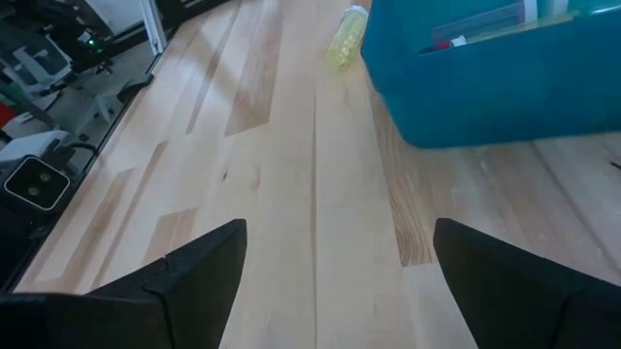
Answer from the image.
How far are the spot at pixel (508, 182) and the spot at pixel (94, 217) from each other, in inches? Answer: 13.0
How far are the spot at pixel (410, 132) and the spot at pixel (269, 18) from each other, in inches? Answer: 13.1
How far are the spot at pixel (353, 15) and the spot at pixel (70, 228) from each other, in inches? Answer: 13.0
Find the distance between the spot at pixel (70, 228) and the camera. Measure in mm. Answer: 294
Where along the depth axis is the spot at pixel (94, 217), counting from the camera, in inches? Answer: 11.4
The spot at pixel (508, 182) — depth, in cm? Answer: 15.6
